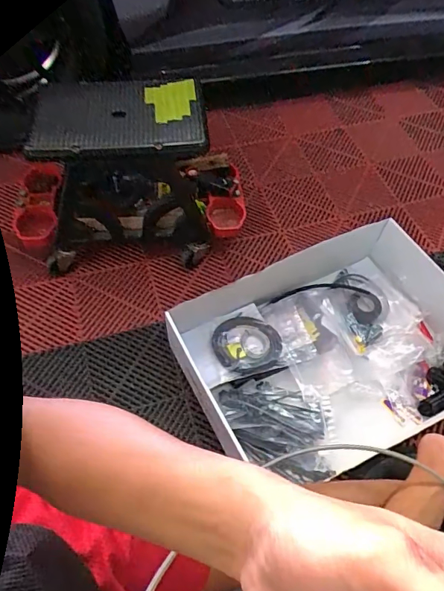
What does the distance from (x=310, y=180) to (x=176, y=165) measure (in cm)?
52.8

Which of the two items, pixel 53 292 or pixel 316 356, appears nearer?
pixel 316 356

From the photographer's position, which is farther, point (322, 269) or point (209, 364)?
point (322, 269)

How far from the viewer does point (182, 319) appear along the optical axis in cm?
97.1

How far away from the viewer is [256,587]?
18.5cm

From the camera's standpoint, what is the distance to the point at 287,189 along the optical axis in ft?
4.607

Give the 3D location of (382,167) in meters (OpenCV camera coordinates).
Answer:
(0.534, -0.425, 1.477)

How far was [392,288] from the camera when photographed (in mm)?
1144

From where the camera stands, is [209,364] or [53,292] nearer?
[209,364]

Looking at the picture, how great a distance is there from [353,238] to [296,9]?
89.2 centimetres

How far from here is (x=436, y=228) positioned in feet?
4.330

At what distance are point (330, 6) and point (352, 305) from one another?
41.70 inches

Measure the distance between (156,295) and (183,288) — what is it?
72mm

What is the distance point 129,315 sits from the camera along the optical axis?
1.108 metres

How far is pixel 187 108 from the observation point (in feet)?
3.503

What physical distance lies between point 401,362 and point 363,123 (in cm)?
100.9

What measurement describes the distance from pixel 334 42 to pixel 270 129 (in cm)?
48.5

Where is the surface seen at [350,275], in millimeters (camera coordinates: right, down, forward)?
(335, -53, 1155)

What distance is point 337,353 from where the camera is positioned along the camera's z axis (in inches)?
40.60

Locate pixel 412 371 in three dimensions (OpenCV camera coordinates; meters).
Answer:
(0.446, 0.179, 1.040)

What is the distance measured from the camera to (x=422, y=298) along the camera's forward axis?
1.106 metres
